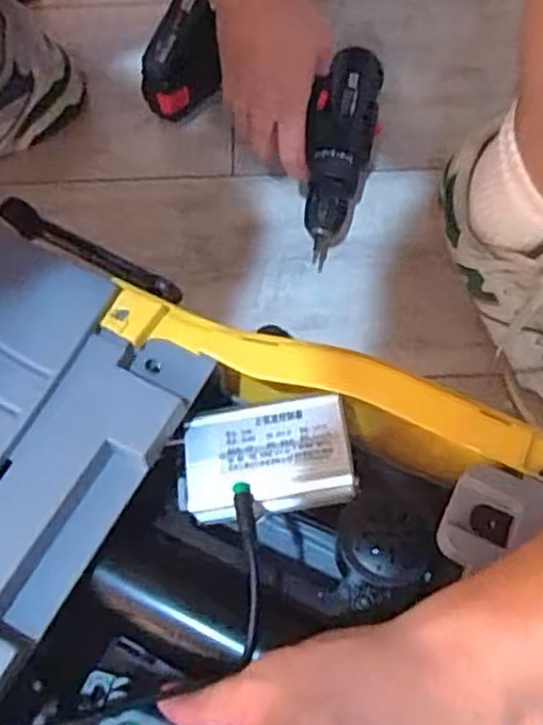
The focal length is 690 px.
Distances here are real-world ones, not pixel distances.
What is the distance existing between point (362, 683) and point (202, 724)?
0.263 ft

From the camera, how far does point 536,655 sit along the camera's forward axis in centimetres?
22.0

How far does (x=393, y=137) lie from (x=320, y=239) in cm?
13.9

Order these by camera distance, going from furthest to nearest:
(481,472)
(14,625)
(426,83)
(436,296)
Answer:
(426,83) > (436,296) > (481,472) > (14,625)

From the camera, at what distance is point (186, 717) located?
0.279 metres

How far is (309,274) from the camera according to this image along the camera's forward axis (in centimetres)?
61.2

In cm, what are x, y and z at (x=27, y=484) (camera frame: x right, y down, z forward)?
(-10.6, 5.4, 31.2)

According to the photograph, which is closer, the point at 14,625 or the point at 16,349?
the point at 14,625

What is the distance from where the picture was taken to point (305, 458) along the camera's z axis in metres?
0.336

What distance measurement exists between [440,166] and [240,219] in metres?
0.188

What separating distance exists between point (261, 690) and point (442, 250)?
44.8 centimetres

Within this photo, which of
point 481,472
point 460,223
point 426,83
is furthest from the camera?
point 426,83

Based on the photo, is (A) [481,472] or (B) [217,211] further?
(B) [217,211]

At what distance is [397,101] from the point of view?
2.140 feet

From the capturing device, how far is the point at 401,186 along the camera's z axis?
2.053ft

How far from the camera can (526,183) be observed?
420 millimetres

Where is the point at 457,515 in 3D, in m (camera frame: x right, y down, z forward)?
(0.087, 0.072, 0.316)

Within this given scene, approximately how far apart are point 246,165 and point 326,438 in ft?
1.264

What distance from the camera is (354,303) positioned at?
60.3 centimetres

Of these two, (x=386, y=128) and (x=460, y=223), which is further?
(x=386, y=128)

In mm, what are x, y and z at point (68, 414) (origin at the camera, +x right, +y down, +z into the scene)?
(-92, 24, 326)

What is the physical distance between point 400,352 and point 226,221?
20.0 centimetres

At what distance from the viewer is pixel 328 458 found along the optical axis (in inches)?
13.15
